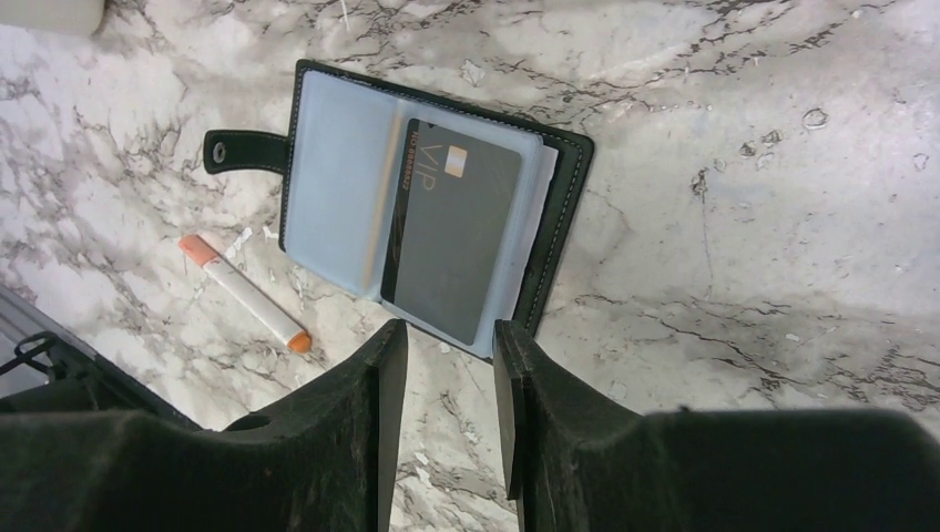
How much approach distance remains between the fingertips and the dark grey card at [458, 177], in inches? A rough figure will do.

3 in

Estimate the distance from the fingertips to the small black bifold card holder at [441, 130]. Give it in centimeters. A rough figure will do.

8 cm

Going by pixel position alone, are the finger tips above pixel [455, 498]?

yes

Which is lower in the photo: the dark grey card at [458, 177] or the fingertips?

the fingertips

